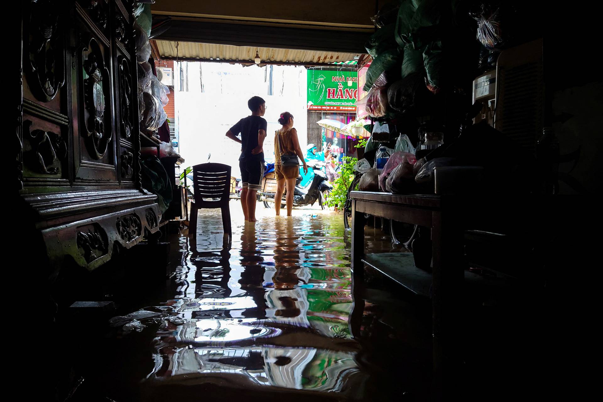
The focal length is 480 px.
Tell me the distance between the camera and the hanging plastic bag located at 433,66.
~11.9 feet
